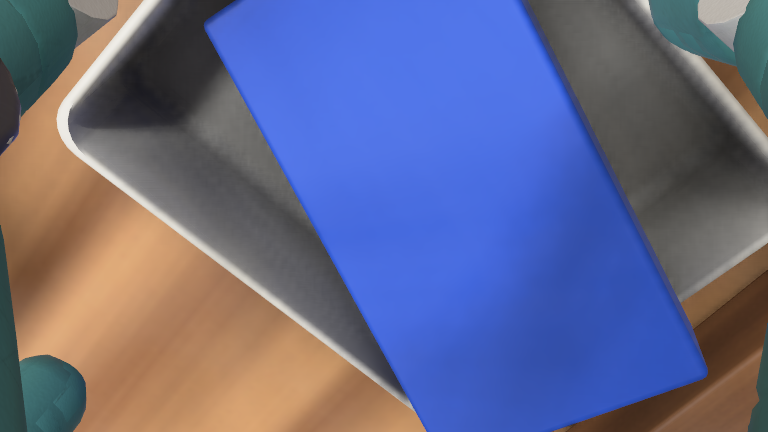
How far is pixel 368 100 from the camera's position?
0.17 m

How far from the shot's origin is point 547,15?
0.20m

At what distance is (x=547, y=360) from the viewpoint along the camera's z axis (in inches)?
6.88

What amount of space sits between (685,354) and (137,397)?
202 mm

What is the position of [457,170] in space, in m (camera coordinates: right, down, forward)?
(0.017, -0.011, 0.169)

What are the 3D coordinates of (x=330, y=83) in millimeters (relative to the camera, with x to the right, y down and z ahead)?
(-13, -31, 172)

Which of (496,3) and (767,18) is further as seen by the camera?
(496,3)

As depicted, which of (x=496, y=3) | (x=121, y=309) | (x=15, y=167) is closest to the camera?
(x=496, y=3)

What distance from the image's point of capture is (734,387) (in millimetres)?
236

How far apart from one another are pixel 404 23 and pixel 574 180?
0.171ft

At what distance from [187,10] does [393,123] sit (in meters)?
0.08

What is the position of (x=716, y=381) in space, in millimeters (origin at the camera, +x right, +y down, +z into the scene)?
(109, 54, 237)

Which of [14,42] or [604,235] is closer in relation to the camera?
[14,42]

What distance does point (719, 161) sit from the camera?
0.22 m

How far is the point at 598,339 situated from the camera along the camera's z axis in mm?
170

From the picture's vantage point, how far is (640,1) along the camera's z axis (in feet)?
0.51

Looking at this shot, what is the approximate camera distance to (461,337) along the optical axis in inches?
7.05

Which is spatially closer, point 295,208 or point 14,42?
point 14,42

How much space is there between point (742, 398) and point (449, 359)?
0.12 metres

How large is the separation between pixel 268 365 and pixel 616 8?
17.1 centimetres

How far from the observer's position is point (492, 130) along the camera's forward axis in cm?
16.5

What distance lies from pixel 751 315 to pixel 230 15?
0.624 ft

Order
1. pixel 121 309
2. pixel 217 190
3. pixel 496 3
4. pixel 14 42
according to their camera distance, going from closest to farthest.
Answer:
pixel 14 42
pixel 496 3
pixel 217 190
pixel 121 309
